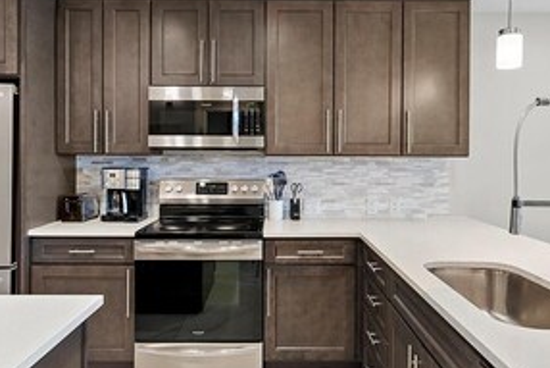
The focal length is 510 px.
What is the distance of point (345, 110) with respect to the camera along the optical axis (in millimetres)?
3368

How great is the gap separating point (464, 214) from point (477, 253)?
1.57m

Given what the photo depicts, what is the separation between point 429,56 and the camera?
3333 millimetres

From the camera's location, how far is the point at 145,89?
3.34 meters

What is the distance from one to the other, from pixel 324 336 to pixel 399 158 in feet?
4.43

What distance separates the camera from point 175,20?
3304mm

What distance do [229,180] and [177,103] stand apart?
67cm

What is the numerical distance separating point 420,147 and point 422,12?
894 mm

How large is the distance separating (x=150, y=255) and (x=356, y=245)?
124 centimetres

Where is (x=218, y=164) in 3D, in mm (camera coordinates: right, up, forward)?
(-399, 152, 3661)

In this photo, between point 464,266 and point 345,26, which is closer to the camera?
point 464,266

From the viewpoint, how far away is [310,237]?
3.12 m

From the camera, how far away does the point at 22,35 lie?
292 centimetres

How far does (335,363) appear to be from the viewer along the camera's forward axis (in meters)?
3.21

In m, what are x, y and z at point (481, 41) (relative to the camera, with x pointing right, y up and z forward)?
(1.57, 1.09, 3.79)

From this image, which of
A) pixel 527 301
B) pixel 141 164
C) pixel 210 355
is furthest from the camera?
pixel 141 164

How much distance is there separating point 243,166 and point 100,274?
1179mm

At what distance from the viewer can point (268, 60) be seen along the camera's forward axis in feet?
10.9

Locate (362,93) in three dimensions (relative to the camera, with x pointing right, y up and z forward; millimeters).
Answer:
(585, 612, 3364)

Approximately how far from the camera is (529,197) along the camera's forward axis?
3.84 metres

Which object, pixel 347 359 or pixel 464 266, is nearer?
pixel 464 266

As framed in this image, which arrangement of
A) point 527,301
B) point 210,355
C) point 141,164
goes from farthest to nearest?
point 141,164 → point 210,355 → point 527,301

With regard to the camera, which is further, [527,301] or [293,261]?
[293,261]
